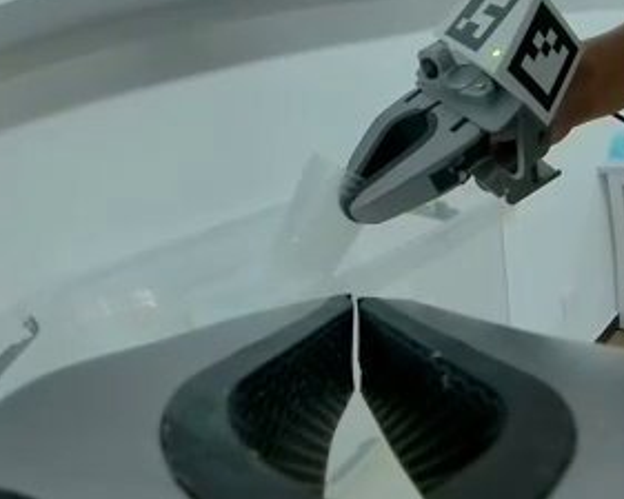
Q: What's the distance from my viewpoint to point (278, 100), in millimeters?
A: Approx. 619 mm
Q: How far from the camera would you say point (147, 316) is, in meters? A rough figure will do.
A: Approx. 0.68 m
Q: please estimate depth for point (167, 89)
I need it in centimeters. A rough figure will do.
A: Approx. 56 cm
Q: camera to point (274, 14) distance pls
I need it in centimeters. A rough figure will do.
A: Approx. 56 cm
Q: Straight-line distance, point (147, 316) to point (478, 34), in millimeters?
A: Approx. 724 mm
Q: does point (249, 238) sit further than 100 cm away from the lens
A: No
